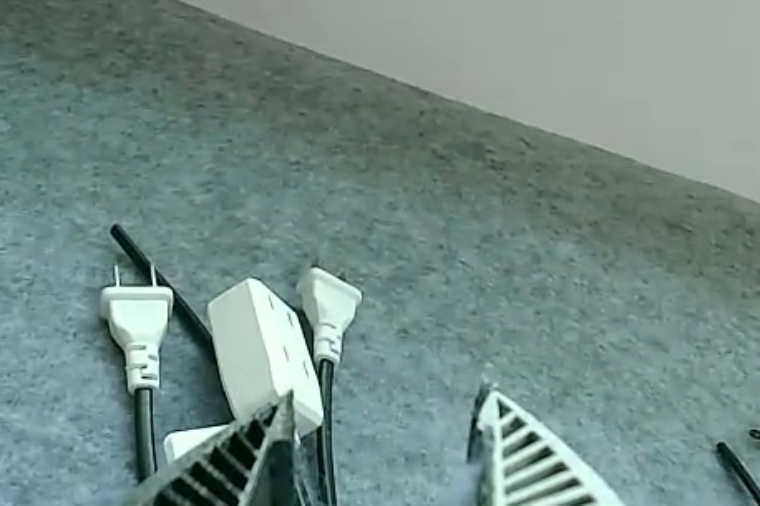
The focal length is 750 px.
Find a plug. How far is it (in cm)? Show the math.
Position in the image: (135, 312)
Edge pixels: (108, 326), (164, 336)
Size in the image = sqrt((164 - 108)**2 + (336 - 326)**2) = 57 px
True size ~ 1.7 cm
Distance from the camera = focal length * true size / size in the image = 750 * 1.7 / 57 = 22.4 cm
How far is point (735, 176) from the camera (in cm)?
43.9
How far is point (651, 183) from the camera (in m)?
0.428
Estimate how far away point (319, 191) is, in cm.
33.6
